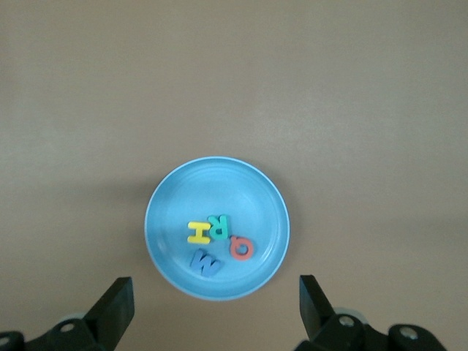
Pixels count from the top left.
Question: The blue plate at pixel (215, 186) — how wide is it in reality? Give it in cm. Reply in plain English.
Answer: Edge to edge, the blue plate at pixel (215, 186) spans 19.8 cm.

